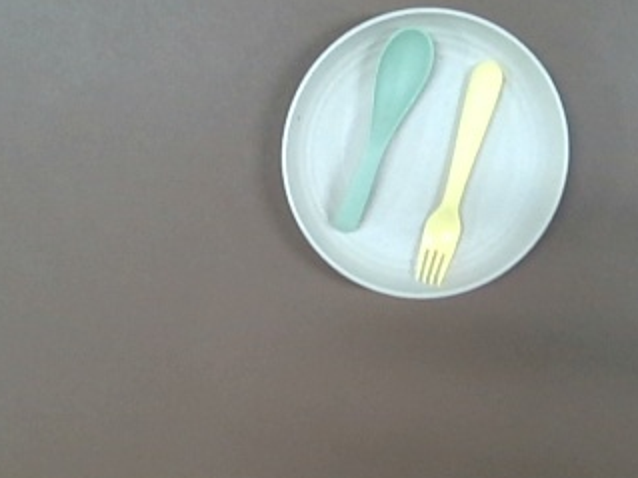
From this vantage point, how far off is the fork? 56.4 cm.
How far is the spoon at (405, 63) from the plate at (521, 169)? 11.4 cm.
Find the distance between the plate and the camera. 55.9 cm.
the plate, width 20.1 cm.
